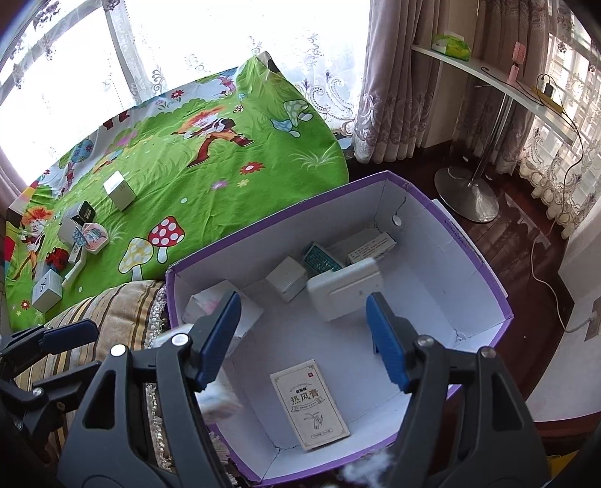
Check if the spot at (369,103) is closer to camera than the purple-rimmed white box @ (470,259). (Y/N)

N

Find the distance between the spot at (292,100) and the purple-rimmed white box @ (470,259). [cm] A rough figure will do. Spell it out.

thirty-six centimetres

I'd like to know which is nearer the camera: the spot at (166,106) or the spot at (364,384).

the spot at (364,384)

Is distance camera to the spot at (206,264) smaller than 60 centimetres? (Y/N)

Y

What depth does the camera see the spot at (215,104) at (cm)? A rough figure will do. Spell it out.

fifty-one centimetres

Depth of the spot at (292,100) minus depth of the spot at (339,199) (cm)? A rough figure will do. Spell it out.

seven centimetres

